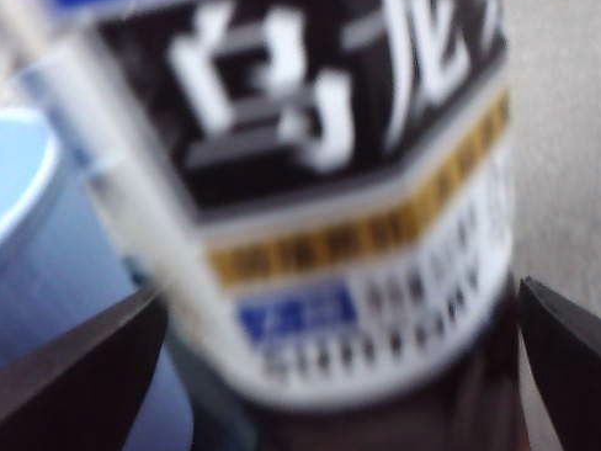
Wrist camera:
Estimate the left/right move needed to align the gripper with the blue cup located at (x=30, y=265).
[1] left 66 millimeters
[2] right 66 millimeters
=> [1] left 66 millimeters
